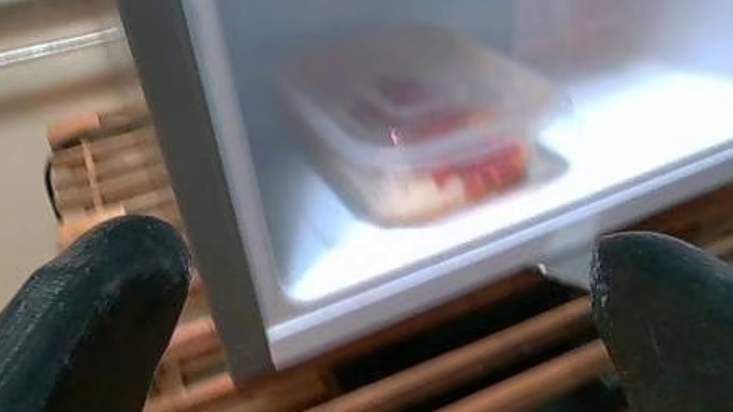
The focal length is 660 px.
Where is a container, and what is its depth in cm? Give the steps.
Location: (422, 120)
Opposite edges: (316, 156), (536, 73)
Apparent size = √((536 − 316)² + (156 − 73)²) = 235 px
Actual size ≈ 14.7 cm
Depth = focal length × actual size ÷ apparent size = 660 × 14.7 ÷ 235 = 41.3 cm
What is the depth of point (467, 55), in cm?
44.6
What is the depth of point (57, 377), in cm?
6.3
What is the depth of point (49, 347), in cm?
6.4
